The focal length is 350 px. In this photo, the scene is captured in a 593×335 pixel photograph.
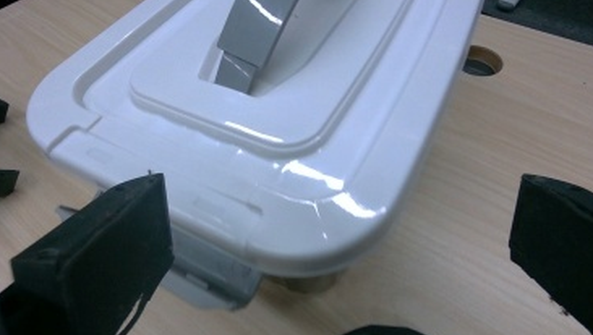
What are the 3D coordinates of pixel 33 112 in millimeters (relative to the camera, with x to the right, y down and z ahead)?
(-120, -25, 163)

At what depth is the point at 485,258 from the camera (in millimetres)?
234

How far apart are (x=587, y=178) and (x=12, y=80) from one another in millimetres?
553

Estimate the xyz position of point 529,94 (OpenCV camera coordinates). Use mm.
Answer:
(216, -68, 316)

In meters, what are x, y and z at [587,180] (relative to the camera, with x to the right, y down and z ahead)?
(0.224, 0.010, 0.261)

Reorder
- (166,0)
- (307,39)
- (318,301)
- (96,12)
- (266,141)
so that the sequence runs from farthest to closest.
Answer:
(96,12) > (318,301) > (166,0) > (307,39) > (266,141)

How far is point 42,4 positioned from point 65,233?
0.553 m

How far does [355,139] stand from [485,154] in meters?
0.192

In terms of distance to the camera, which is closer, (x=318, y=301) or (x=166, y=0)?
(x=166, y=0)

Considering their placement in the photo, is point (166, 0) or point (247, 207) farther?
point (166, 0)

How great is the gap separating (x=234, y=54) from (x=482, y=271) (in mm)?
206

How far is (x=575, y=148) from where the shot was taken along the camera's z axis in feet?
0.913

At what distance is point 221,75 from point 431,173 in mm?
188

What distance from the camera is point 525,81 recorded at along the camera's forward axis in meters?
0.326

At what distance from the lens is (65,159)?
0.492 ft

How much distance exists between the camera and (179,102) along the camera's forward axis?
15.9 cm

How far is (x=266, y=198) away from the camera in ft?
0.429

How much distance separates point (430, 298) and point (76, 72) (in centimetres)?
23.9

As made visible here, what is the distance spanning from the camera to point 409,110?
143 mm

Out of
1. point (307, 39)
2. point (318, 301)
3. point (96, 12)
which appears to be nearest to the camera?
point (307, 39)

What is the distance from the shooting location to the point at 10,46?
1.377ft

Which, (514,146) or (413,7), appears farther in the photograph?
(514,146)

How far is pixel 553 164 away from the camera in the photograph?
0.891ft
